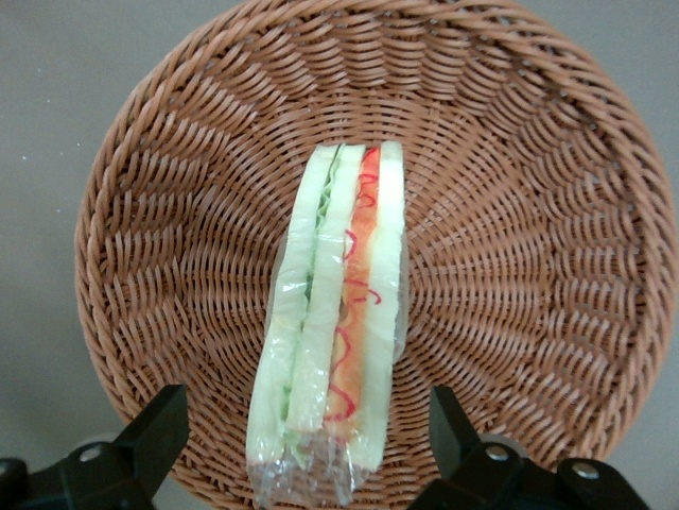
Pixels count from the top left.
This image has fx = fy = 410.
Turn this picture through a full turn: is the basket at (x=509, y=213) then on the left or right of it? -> right
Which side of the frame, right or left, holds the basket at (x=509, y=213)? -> right
